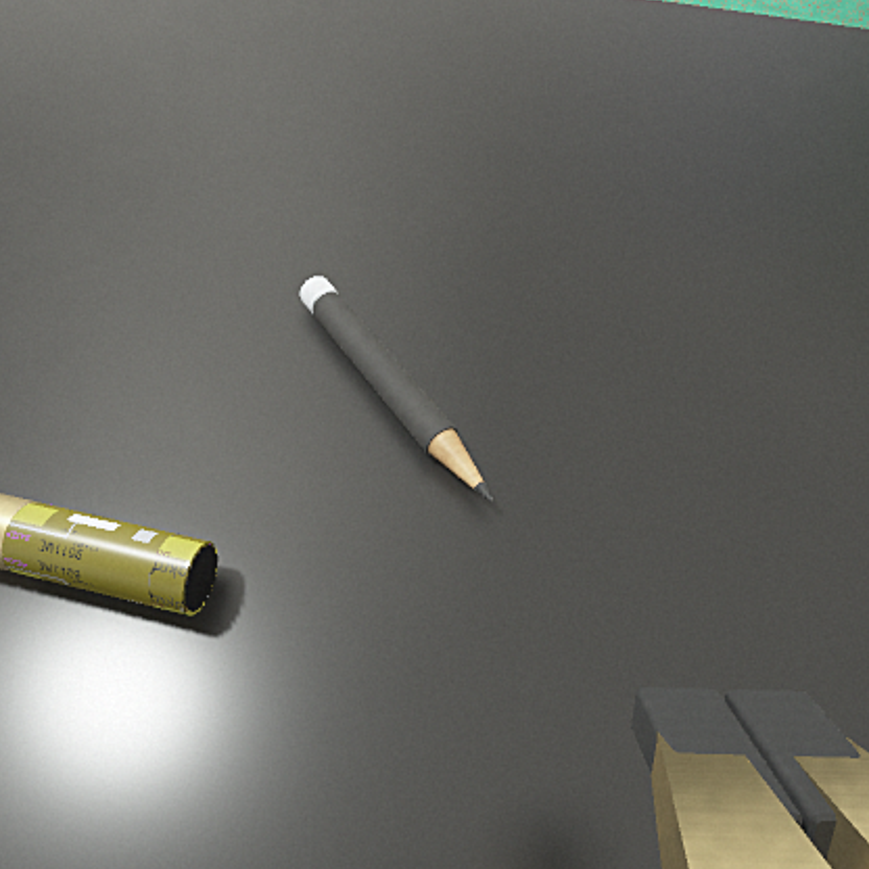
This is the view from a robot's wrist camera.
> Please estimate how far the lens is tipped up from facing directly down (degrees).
~38°
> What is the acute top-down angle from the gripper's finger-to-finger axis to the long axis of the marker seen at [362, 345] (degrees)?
~56°
